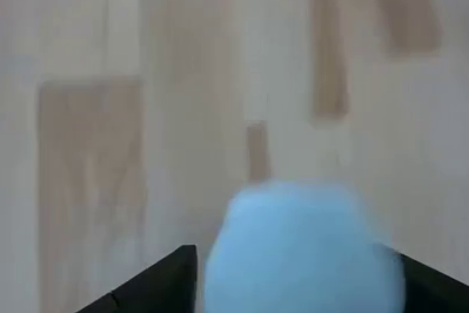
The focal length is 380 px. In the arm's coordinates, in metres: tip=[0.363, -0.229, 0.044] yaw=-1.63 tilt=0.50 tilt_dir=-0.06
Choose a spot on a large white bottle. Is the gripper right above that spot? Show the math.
Large white bottle: at (302, 288)
Spot straight below the gripper: (279, 262)
Offset right in the picture: about 0.001 m
Offset up in the picture: about -0.004 m
Picture right, in the arm's axes = (cos(yaw), sin(yaw)) = (cos(-1.63), sin(-1.63)) = (-0.059, -0.998)
Picture up, in the arm's axes = (-sin(yaw), cos(yaw)) = (0.998, -0.059)
Move = offset right * picture right + offset up * picture up = 0.001 * (-0.059, -0.998) + (-0.004) * (0.998, -0.059) = (-0.004, -0.001) m
New position = tip + move = (0.363, -0.229) + (-0.004, -0.001) = (0.359, -0.230) m
Length of the move = sqrt((-0.004)^2 + (-0.001)^2) = 0.004 m
Lined up (within 0.02 m)? 0.004 < 0.02, so yes
